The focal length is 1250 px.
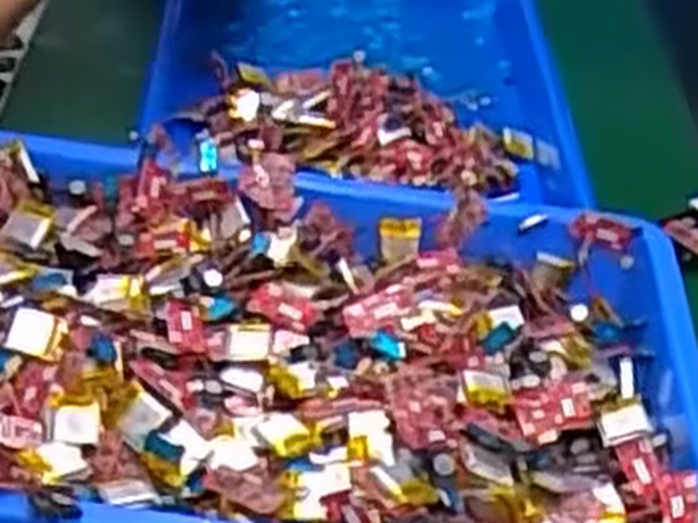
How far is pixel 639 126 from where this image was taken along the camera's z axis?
1.389 metres

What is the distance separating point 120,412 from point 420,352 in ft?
0.459

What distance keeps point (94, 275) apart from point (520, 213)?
0.195 meters

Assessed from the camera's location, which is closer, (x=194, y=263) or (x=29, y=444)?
(x=29, y=444)

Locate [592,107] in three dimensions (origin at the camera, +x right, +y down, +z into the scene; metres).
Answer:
(0.253, -0.158, 1.372)

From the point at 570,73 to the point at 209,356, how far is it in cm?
92.3

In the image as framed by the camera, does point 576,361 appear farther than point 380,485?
Yes

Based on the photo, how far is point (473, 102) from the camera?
814 millimetres

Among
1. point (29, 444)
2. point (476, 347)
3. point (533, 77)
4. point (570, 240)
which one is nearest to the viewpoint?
point (29, 444)

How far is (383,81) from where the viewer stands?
2.288 ft

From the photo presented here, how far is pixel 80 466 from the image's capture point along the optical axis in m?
0.435

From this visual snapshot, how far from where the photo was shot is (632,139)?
138.6cm

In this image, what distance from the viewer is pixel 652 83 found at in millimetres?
1384

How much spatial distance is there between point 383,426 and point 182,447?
0.078 metres

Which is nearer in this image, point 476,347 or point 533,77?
point 476,347

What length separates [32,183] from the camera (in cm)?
58.0

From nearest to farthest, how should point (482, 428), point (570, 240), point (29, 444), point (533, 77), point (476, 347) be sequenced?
point (29, 444), point (482, 428), point (476, 347), point (570, 240), point (533, 77)

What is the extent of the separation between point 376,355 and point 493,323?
0.057 m

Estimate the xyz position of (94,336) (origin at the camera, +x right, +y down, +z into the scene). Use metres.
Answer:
(-0.099, 0.029, 0.484)

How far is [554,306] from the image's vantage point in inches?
22.31

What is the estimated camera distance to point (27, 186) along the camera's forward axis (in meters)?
0.577

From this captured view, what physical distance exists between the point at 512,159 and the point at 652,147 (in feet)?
2.282

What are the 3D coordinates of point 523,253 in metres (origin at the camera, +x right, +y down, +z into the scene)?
(0.081, -0.003, 0.600)
